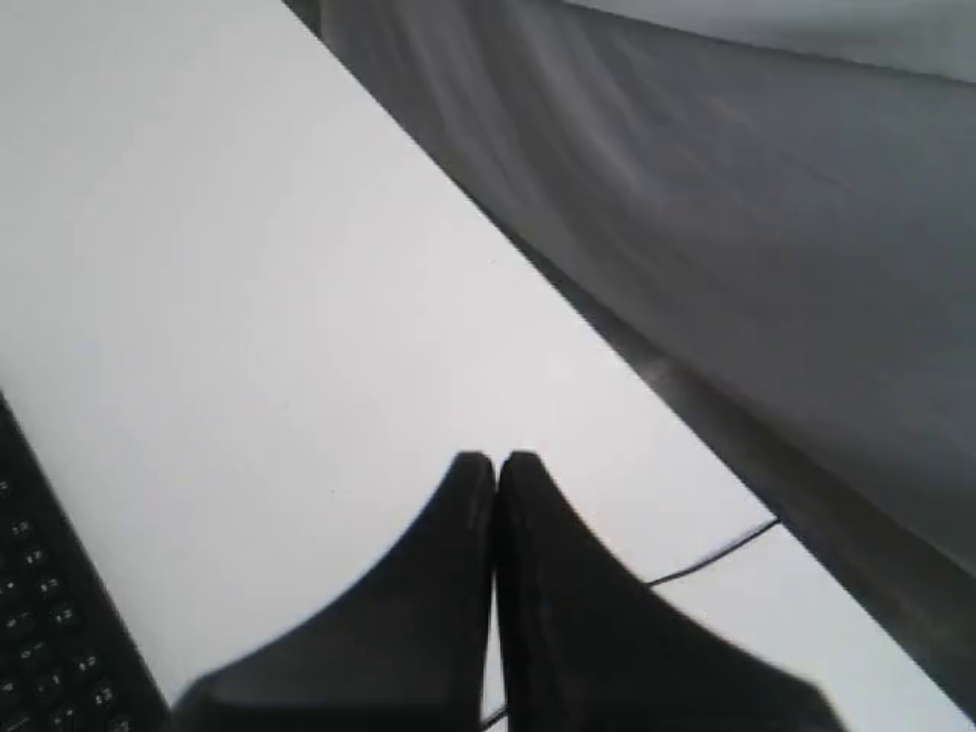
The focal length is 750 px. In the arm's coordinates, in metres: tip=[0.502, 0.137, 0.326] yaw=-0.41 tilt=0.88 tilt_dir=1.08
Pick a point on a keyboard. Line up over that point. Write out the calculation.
Keyboard: at (72, 670)
Going straight down, the gripper lands at: (411, 706)
Offset right in the picture ≈ -0.171 m
Offset up in the picture ≈ 0.012 m
Picture right, in the arm's axes = (cos(yaw), sin(yaw)) = (cos(-0.41), sin(-0.41)) = (0.917, -0.399)
Picture up, in the arm's axes = (-sin(yaw), cos(yaw)) = (0.399, 0.917)
Move = offset right · picture right + offset up · picture up = -0.171 · (0.917, -0.399) + 0.012 · (0.399, 0.917) = (-0.152, 0.079) m
New position = tip + move = (0.502, 0.137) + (-0.152, 0.079) = (0.350, 0.216) m
Length of the move = √((-0.152)² + 0.079²) = 0.171 m
Lined up before moving (within 0.02 m)? 0.171 ≥ 0.02, so no
